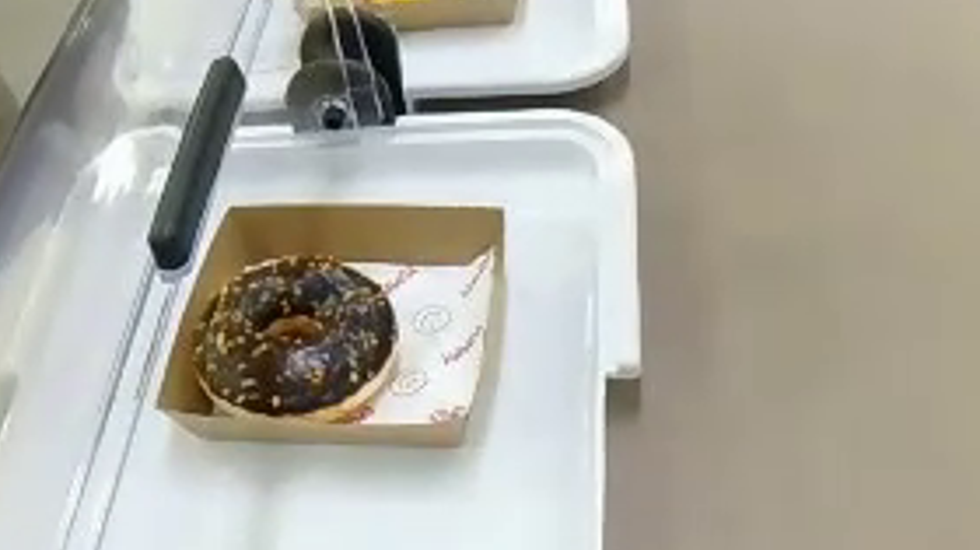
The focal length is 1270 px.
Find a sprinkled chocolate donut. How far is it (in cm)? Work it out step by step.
Position in the image: (299, 334)
Opposite edges: (197, 338), (393, 338)
Apparent size = 393 - 197 = 196 px
Actual size: about 9.0 cm
Distance = focal length * actual size / apparent size = 1270 * 9.0 / 196 = 58.3 cm
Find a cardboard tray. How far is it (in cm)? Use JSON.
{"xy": [393, 232], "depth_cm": 62.0}
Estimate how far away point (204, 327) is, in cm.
57.4
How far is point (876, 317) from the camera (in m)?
0.577
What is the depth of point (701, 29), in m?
0.744
